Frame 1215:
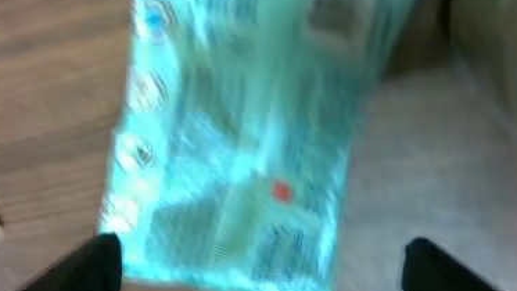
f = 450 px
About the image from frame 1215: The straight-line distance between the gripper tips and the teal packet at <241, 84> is 5 cm.
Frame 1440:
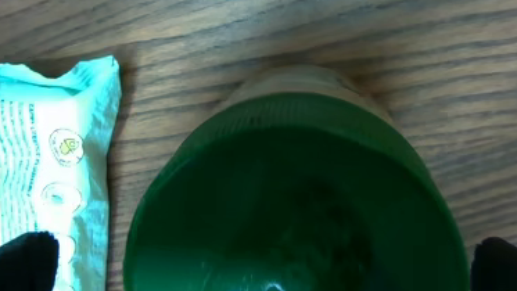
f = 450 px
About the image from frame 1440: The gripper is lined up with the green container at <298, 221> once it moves 1 cm right and 2 cm up.
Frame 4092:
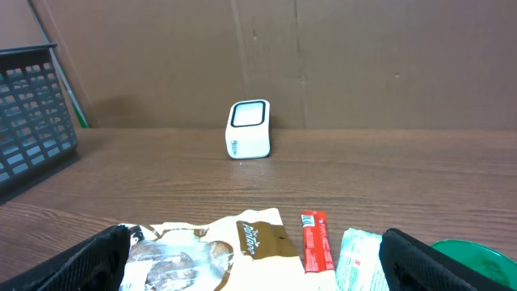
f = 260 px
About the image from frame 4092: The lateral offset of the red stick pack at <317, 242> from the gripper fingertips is 7 cm right.
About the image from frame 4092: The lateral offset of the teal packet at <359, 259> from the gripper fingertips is 10 cm right.
